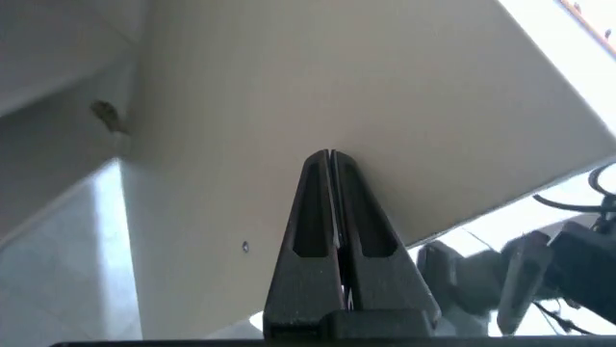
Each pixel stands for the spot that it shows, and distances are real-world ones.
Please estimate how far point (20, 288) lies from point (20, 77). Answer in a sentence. They're about 17.2 inches apart.
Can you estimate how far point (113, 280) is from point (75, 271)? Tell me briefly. Close to 2.7 inches.
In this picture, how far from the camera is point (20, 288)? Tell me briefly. Depth: 21.9 inches.
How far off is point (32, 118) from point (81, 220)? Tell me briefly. Somewhere around 8.9 inches.
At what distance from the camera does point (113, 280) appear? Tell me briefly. 25.3 inches.
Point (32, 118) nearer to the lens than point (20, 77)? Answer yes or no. no
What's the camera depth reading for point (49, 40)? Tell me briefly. Estimated at 14.2 inches.
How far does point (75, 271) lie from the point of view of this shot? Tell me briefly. About 24.1 inches.
